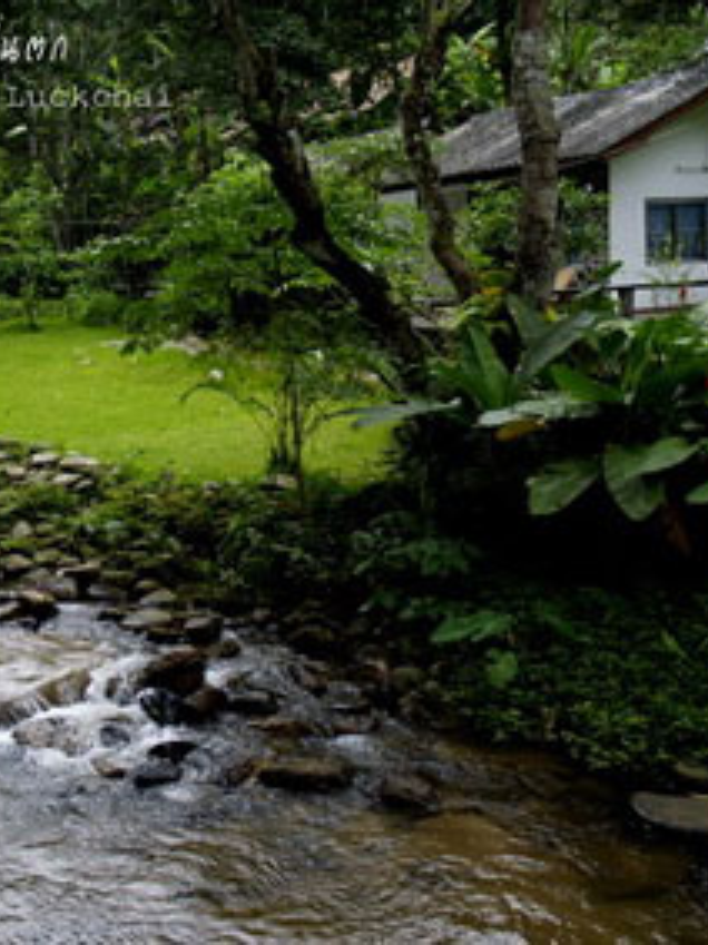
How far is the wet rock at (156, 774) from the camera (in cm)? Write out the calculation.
Edge pixels: (130, 777), (182, 769)
Physical size ≈ 24.8 cm
Size in the image = sqrt((182 - 130)^2 + (777 - 769)^2) = 53 px
Focal length ≈ 1090 px
Distance from the camera = focal length * physical size / size in the image = 1090 * 24.8 / 53 = 510.0 cm
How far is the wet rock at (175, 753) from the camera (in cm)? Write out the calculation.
Edge pixels: (148, 750), (195, 750)
Physical size ≈ 23.0 cm
Size in the image = 195 - 148 = 47 px
Distance from the camera = focal length * physical size / size in the image = 1090 * 23.0 / 47 = 533.4 cm
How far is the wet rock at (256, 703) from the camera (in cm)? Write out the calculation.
Edge pixels: (227, 704), (278, 705)
Physical size ≈ 27.5 cm
Size in the image = sqrt((278 - 227)^2 + (705 - 704)^2) = 51 px
Distance from the camera = focal length * physical size / size in the image = 1090 * 27.5 / 51 = 587.7 cm
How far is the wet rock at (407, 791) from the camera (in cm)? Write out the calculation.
Edge pixels: (374, 786), (441, 802)
Physical size ≈ 30.8 cm
Size in the image = sqrt((441 - 374)^2 + (802 - 786)^2) = 69 px
Distance from the camera = focal length * physical size / size in the image = 1090 * 30.8 / 69 = 486.6 cm
